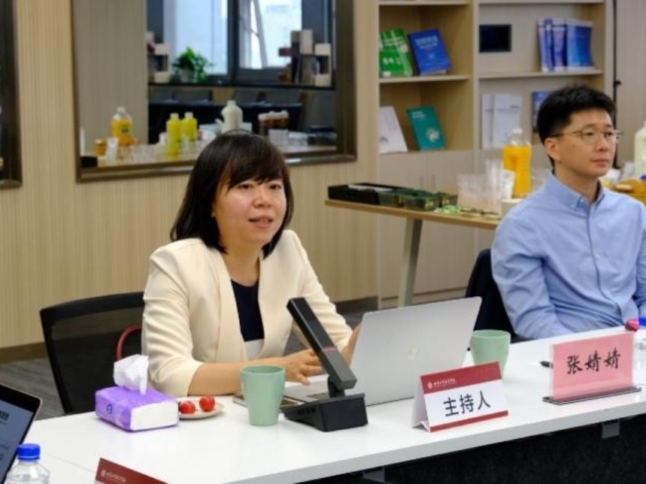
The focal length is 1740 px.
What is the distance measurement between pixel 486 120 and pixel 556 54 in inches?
29.1

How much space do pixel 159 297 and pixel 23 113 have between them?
160 inches

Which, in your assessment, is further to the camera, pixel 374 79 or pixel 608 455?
pixel 374 79

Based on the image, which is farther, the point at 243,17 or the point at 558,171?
the point at 243,17

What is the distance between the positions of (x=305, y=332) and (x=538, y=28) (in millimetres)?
7215

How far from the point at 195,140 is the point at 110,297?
4602 millimetres

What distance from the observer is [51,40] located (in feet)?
25.7

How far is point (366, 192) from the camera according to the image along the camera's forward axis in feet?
25.1

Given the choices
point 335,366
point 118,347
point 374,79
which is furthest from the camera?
point 374,79

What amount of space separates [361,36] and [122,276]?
1895 mm

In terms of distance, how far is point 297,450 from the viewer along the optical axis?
10.4ft

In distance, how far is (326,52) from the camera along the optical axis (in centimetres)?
919

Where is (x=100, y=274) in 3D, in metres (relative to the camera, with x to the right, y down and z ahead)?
(-1.05, 0.15, 8.23)

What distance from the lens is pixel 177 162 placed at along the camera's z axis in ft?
28.1

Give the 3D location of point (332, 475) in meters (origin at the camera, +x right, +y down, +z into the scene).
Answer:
(0.02, 0.41, 3.08)

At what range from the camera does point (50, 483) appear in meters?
2.95

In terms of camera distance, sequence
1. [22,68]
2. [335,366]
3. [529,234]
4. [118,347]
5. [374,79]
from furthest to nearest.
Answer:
[374,79] → [22,68] → [529,234] → [118,347] → [335,366]

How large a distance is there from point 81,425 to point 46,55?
15.2ft

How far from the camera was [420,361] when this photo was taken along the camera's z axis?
354cm

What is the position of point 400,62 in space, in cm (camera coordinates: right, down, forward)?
(43, -99, 965)

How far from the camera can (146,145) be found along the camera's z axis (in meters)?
8.56

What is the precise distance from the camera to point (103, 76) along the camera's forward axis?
27.3 ft

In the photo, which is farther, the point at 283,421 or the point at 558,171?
the point at 558,171
